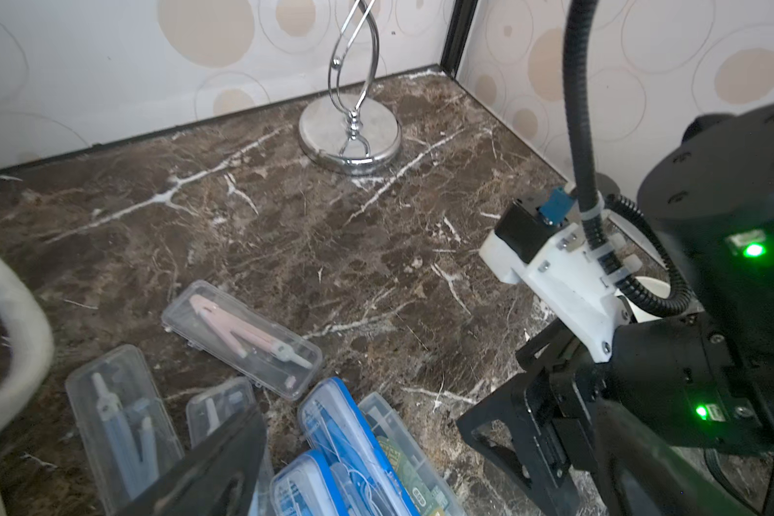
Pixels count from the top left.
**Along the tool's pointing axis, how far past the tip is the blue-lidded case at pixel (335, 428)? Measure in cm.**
9.8 centimeters.

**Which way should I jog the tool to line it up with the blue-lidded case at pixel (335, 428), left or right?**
Left.

